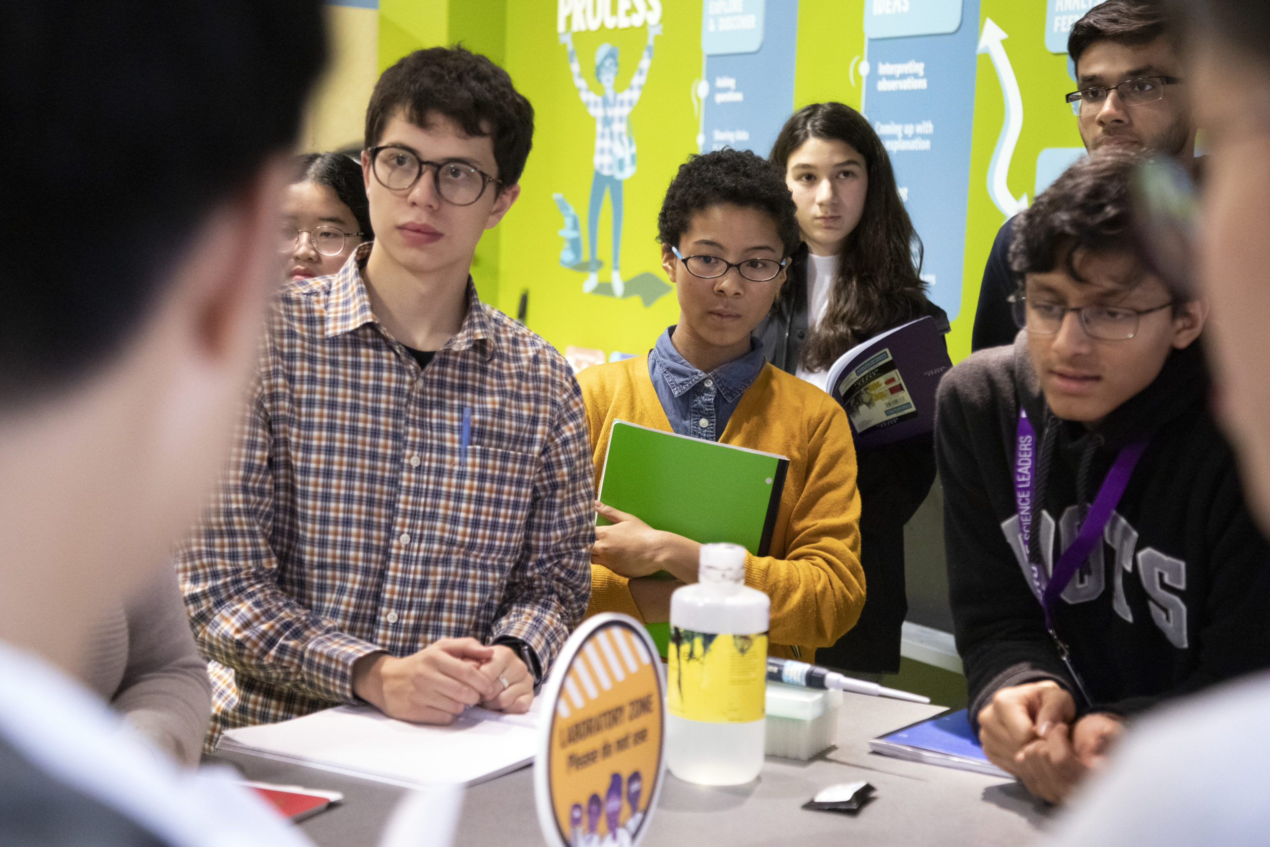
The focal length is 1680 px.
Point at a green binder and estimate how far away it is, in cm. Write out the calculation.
Pixel: (692, 489)
Edges: (606, 464), (776, 512)
Apparent span = sqrt((776 - 606)^2 + (512 - 464)^2) = 177 px
Actual span: about 21.0 cm
Depth = focal length * actual span / apparent span = 1680 * 21.0 / 177 = 199.3 cm
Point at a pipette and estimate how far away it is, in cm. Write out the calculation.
Pixel: (831, 680)
Edges: (767, 667), (930, 701)
Apparent span = sqrt((930 - 767)^2 + (701 - 667)^2) = 167 px
Actual span: about 15.8 cm
Depth = focal length * actual span / apparent span = 1680 * 15.8 / 167 = 158.9 cm
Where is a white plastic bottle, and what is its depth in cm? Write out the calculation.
Pixel: (717, 673)
Edges: (711, 782), (722, 544)
Apparent span = sqrt((722 - 711)^2 + (782 - 544)^2) = 238 px
Actual span: about 20.7 cm
Depth = focal length * actual span / apparent span = 1680 * 20.7 / 238 = 146.1 cm
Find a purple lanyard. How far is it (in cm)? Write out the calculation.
Pixel: (1086, 526)
Edges: (1025, 412), (1050, 632)
Apparent span = sqrt((1050 - 1025)^2 + (632 - 412)^2) = 221 px
Actual span: about 22.1 cm
Depth = focal length * actual span / apparent span = 1680 * 22.1 / 221 = 168.0 cm
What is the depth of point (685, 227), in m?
2.26
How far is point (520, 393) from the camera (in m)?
1.93
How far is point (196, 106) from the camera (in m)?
0.77
